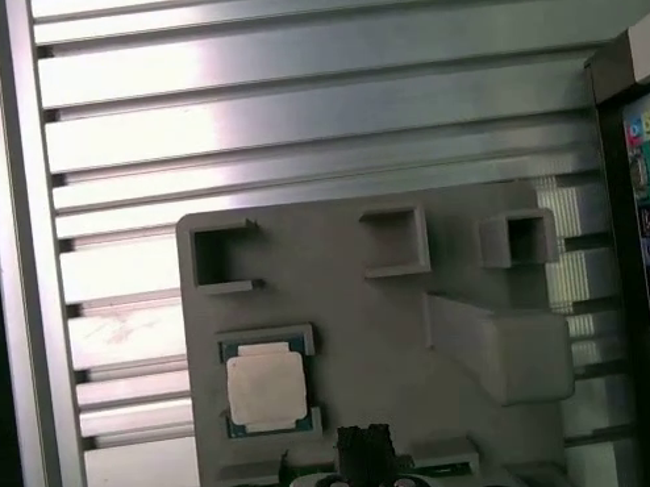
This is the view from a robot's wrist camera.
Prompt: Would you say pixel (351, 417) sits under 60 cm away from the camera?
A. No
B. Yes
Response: B. Yes

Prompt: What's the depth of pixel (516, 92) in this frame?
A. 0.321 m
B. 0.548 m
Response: A. 0.321 m

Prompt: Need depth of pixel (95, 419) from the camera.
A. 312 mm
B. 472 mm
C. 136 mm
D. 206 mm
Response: A. 312 mm

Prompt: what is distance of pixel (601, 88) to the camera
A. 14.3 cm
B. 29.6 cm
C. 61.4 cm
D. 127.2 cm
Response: B. 29.6 cm

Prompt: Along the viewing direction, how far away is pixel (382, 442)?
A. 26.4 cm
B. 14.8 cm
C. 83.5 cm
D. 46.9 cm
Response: B. 14.8 cm

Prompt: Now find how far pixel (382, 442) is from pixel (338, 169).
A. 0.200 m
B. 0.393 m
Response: A. 0.200 m

